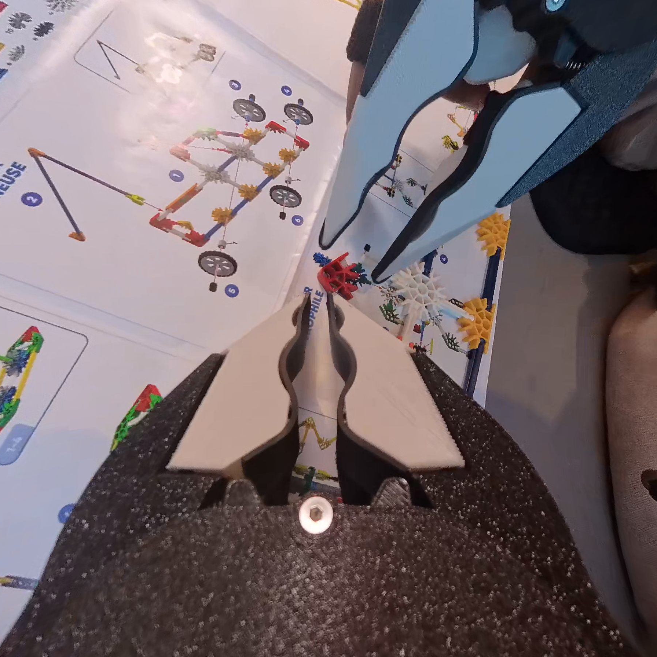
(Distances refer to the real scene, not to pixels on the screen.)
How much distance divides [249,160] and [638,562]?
354 millimetres

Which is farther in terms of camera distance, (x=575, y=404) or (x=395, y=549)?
(x=575, y=404)

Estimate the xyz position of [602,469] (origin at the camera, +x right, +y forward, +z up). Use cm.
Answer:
(20.0, 21.9, -10.3)

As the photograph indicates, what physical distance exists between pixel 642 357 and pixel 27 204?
0.380 meters

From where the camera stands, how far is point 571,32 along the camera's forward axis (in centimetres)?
9.8

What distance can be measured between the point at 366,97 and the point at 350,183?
30 millimetres

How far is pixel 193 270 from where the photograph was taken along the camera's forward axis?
14.3cm

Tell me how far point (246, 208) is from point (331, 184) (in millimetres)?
57

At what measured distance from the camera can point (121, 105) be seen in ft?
0.476

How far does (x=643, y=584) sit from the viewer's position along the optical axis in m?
0.195

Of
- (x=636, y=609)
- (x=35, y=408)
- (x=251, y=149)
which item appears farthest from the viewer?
(x=636, y=609)

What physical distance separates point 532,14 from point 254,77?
0.473 ft

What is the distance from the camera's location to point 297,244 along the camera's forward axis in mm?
166

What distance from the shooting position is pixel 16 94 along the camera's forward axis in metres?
0.129

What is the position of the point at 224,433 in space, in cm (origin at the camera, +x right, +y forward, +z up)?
(-2.5, 7.0, -2.5)

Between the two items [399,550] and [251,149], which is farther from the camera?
[251,149]

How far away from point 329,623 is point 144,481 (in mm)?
44

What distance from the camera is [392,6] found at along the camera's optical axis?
98 millimetres

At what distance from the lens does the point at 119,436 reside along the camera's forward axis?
0.119 meters

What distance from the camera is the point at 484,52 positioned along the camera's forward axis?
11.5 cm

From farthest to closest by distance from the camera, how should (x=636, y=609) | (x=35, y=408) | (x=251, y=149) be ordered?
(x=636, y=609)
(x=251, y=149)
(x=35, y=408)

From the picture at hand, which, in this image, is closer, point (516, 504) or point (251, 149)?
point (516, 504)

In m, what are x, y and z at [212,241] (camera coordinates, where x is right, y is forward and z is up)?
(-0.060, 0.149, 0.044)
